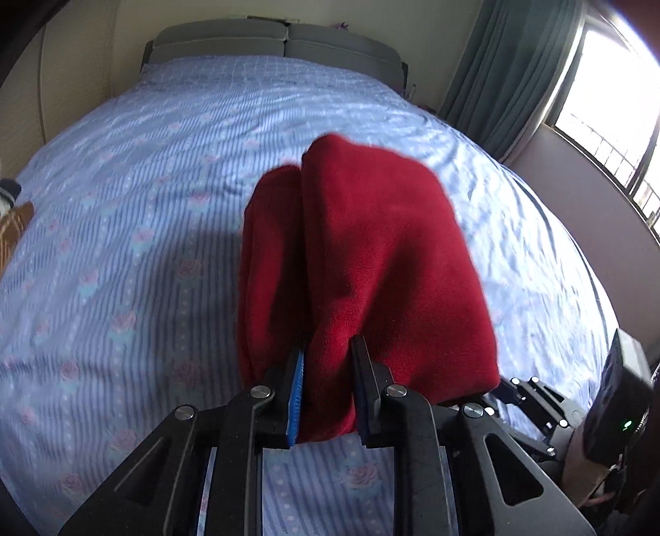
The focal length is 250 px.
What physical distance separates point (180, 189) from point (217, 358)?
181mm

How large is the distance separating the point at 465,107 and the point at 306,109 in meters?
1.92

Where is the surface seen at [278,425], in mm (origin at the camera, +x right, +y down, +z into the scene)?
(-14, 43, 64)

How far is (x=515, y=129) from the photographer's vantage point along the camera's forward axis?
1.14m

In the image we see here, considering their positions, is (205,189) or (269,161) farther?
(269,161)

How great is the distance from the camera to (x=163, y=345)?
0.14 meters

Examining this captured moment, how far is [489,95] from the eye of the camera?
1265 mm

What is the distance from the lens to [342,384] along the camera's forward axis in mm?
103

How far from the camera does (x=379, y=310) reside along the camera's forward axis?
126mm

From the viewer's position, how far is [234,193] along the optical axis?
0.24 m

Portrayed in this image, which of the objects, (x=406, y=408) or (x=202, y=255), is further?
(x=202, y=255)

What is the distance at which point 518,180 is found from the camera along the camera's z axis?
71.4cm

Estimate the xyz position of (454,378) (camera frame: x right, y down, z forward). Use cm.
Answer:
(7.2, 5.6, 12.1)

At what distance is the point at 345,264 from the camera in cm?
12.2

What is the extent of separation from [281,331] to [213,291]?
0.08 m

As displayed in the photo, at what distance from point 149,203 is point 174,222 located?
0.04 m

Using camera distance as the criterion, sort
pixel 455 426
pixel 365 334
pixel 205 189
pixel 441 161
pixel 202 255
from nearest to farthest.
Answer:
pixel 455 426 → pixel 365 334 → pixel 202 255 → pixel 205 189 → pixel 441 161
